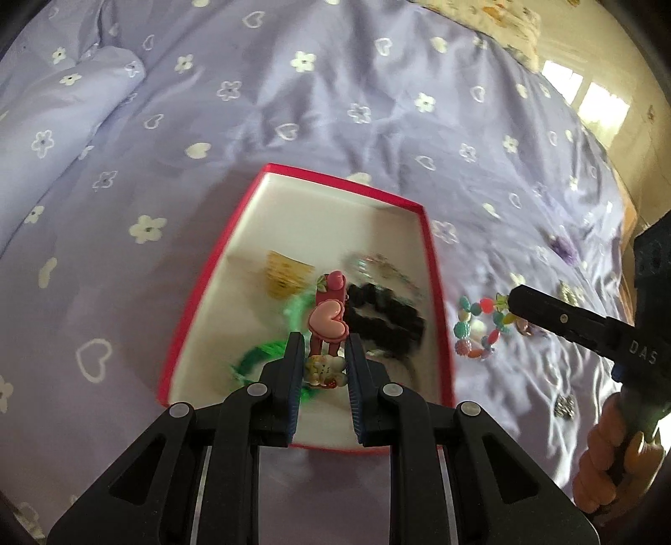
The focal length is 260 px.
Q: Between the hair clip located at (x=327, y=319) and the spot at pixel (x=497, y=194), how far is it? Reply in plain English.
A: I get 50.3 cm.
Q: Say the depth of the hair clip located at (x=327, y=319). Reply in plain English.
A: Roughly 11.9 cm from the viewpoint.
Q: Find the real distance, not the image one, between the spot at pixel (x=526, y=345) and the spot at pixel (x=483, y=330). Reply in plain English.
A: About 7.7 cm, straight-line.
